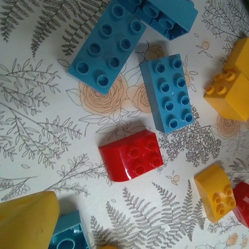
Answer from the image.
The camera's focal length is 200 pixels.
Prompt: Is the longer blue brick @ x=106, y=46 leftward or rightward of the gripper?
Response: From what I can see, left.

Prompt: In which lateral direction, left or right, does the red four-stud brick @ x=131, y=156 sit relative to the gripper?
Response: Hmm, left.

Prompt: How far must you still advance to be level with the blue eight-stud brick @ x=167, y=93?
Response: The blue eight-stud brick @ x=167, y=93 is 98 mm ahead.

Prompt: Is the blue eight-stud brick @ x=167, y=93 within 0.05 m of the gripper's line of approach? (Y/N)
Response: Y

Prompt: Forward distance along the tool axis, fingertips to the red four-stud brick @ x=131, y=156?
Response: 67 mm along the approach axis.

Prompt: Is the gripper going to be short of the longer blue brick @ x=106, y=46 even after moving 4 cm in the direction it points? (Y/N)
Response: Y

